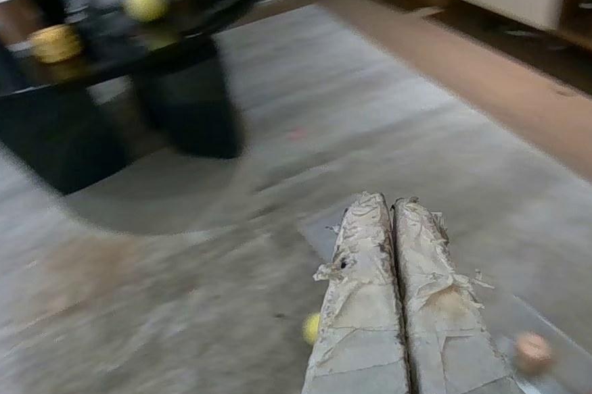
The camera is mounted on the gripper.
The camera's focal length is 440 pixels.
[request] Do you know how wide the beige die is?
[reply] 5.8 cm
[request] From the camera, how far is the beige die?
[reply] 70.7 cm
